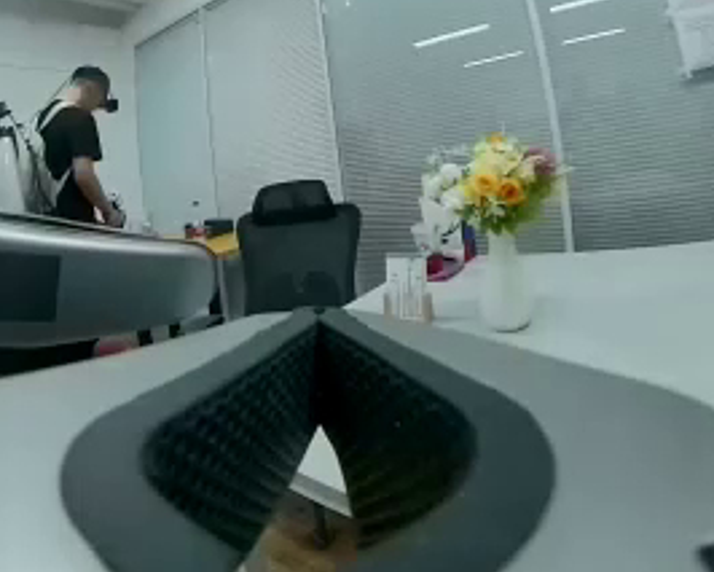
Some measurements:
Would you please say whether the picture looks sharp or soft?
The picture looks rather soft and slightly blurry, with little fine detail.

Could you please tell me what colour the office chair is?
The office chair is black.

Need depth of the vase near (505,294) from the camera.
About 0.76 meters

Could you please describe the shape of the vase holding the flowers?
The vase is tall and roughly cylindrical.

